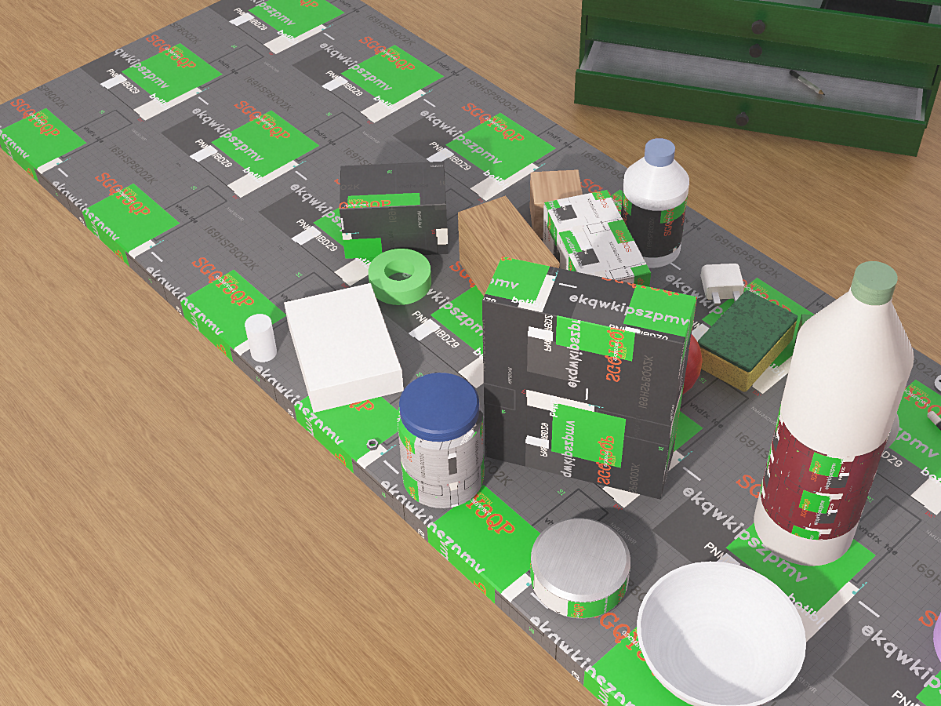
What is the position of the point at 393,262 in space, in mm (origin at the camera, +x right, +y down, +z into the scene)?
(-82, -96, 1388)

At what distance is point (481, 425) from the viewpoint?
114.3cm

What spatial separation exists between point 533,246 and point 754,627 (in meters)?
0.44

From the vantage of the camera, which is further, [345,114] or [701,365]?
[345,114]

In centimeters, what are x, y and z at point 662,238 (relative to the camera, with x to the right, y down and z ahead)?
(20.1, -12.0, 136.7)

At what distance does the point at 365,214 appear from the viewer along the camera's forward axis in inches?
53.97

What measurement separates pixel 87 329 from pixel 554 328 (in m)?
1.60

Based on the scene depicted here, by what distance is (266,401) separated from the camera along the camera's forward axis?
2330mm

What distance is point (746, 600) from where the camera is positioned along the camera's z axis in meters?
1.09

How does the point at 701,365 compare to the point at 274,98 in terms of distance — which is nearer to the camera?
the point at 701,365

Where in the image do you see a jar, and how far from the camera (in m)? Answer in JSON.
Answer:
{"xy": [441, 440], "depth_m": 1.116}

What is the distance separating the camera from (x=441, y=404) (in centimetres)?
112.9

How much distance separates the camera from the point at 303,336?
4.248 ft

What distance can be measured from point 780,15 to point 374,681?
155.7 centimetres

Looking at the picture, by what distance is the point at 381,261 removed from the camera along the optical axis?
4.545 feet

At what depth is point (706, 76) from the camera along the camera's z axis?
293.2 cm

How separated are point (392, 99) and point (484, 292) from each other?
0.36m

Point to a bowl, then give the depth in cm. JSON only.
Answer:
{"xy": [721, 635], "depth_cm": 109.3}

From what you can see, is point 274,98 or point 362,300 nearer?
point 362,300
